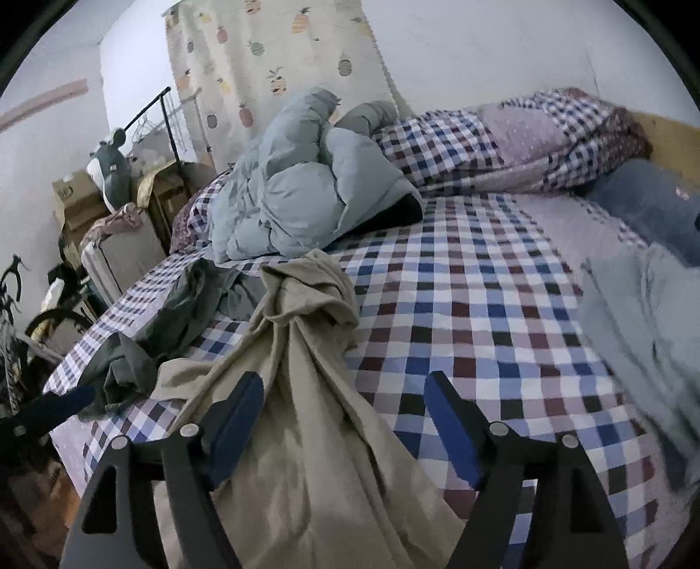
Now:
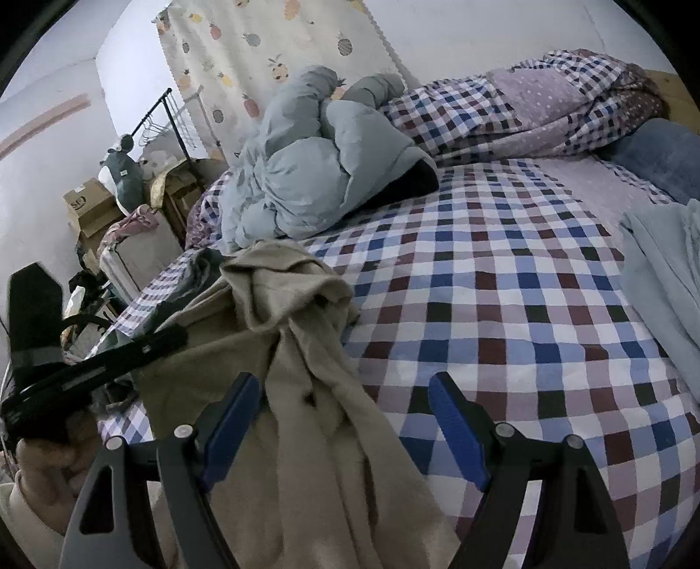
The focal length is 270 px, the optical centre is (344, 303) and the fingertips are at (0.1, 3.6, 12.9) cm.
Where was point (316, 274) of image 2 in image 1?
[332, 295]
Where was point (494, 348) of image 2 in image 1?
[466, 365]
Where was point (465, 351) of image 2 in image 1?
[443, 367]
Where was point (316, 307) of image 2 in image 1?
[326, 324]
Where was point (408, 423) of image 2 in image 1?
[399, 421]
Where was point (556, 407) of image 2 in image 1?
[515, 412]
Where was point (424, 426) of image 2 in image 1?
[412, 423]
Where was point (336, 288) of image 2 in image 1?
[343, 313]
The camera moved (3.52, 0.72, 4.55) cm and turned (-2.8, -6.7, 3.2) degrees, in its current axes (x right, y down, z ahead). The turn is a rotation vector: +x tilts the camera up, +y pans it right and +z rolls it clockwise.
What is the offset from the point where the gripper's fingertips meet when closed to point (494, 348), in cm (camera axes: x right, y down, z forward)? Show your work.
Match in image 1: (466, 365)
Lens distortion: too large to triangulate
Depth by eye ≈ 19.2 cm
Right of the camera ≈ 12.1 cm
Down from the camera ≈ 3.6 cm
From the fingertips = (right, down, depth) − fingertips = (12.1, 3.6, 19.2) − (0.1, 3.6, 12.9) = (12.0, 0.0, 6.3) cm
Would closing now pinch that exact spot? no
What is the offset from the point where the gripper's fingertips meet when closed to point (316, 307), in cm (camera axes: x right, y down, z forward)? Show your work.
Match in image 1: (326, 324)
Lens distortion: small
Corrected for the turn = (326, 324) rotated by (2.8, 6.7, -3.2) degrees = (358, 311)
Parallax in x = 358 − 316 = 42 px
Pixels from centre = 358 − 344 = 14 px
Depth = (focal length × move right − pixels from centre × move ahead) ÷ parallax = (270 × 3.52 − 14 × 4.55) ÷ 42 = (950.4 − 63.7) ÷ 42 = 886.7 ÷ 42 = 21.1 cm
Right of the camera ≈ -2.3 cm
Down from the camera ≈ 0.2 cm
From the fingertips = (right, down, depth) − fingertips = (-2.3, 0.2, 21.1) − (0.1, 3.6, 12.9) = (-2.4, -3.4, 8.2) cm
Would closing now pinch that exact spot? no
